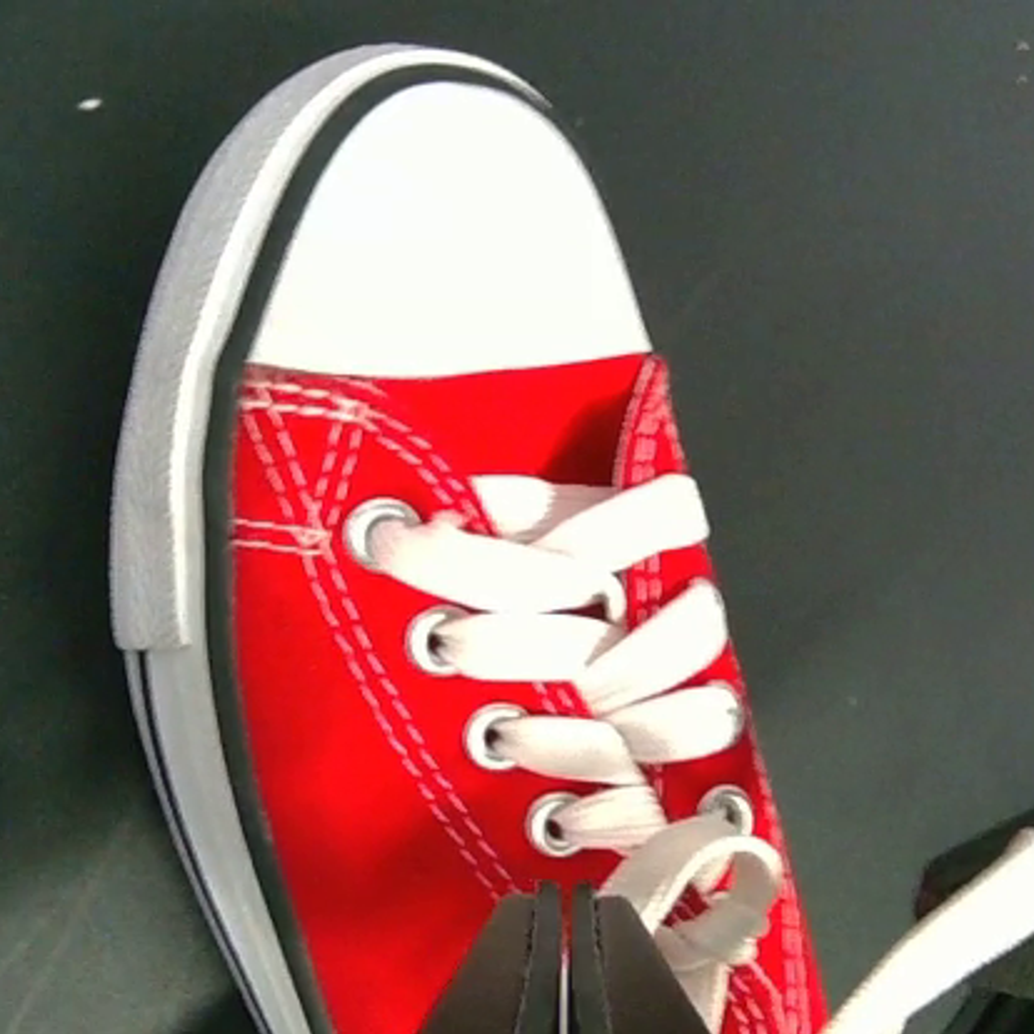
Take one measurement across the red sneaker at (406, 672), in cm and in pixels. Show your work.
Physical size ≈ 8.2 cm
Edges: (145, 738), (717, 595)
Apparent size = √((717 - 145)² + (738 - 595)²) = 590 px
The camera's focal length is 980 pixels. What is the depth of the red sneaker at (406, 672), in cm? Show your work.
Distance from the camera = focal length · physical size / apparent size = 980 · 8.2 / 590 = 13.6 cm
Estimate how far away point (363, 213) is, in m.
0.125
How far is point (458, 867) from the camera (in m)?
0.135
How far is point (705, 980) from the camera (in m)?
0.127
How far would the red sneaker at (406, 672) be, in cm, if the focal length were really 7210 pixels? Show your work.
Distance from the camera = focal length · physical size / apparent size = 7210 · 8.2 / 590 = 100.2 cm
